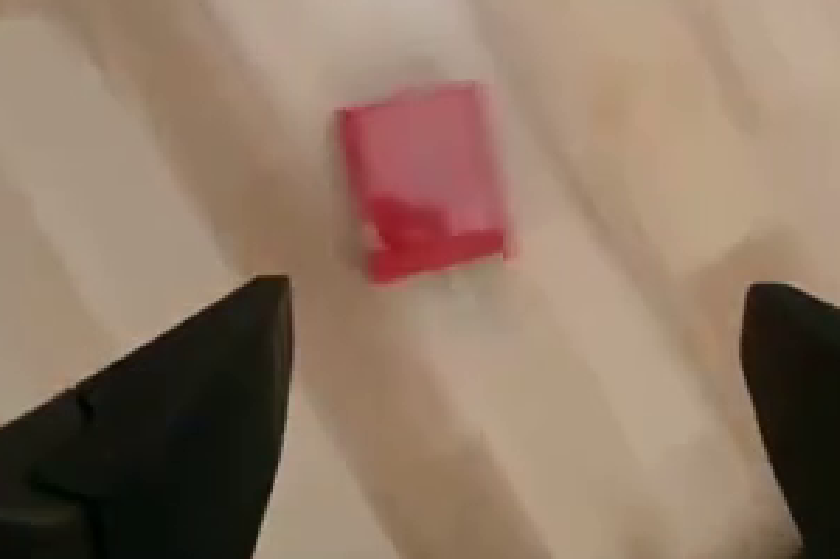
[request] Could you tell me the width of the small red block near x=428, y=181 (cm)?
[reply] 4.5 cm
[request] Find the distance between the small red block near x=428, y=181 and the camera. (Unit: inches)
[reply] 11.0 in
